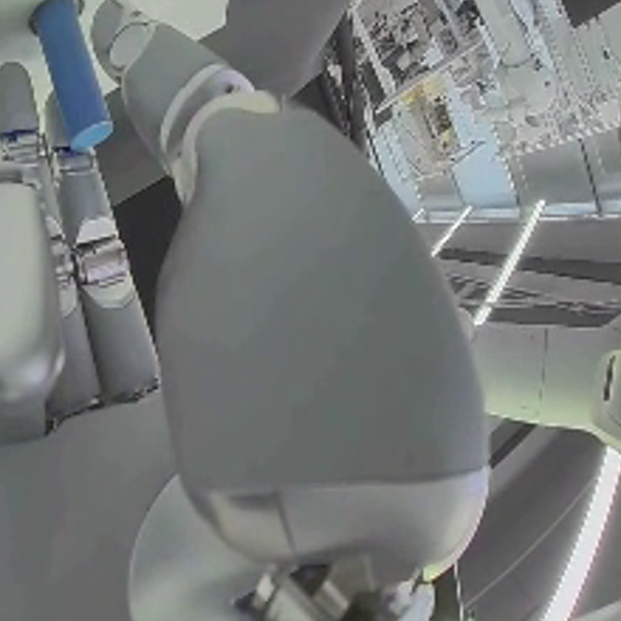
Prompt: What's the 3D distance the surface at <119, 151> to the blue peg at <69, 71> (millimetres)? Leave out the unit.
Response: 279

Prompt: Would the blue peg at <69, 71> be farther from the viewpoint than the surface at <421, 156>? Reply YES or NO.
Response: NO.

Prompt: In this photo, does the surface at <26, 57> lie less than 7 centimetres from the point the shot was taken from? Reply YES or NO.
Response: NO.

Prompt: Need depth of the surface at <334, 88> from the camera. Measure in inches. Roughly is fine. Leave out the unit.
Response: 27

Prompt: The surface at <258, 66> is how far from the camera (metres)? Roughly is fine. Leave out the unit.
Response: 0.34

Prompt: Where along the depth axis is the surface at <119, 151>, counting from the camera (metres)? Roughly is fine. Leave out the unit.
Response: 0.34

